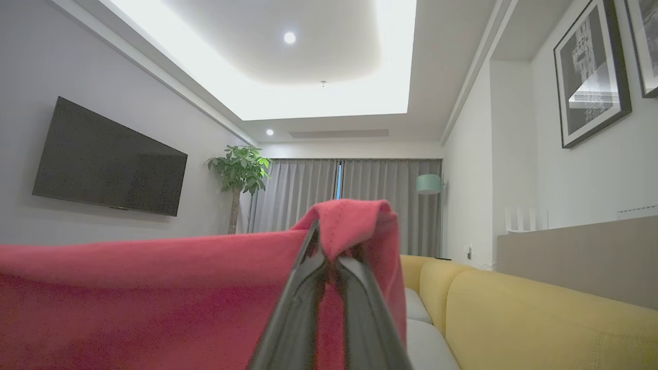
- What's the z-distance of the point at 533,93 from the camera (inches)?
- 65.3 inches
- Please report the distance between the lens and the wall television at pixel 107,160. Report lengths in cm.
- 202.6 centimeters
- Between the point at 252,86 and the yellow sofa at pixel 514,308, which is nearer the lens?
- The yellow sofa at pixel 514,308
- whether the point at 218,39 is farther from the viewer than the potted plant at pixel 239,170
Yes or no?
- No
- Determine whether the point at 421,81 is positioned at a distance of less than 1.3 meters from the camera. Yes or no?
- No
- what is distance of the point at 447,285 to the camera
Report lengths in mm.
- 1459 millimeters
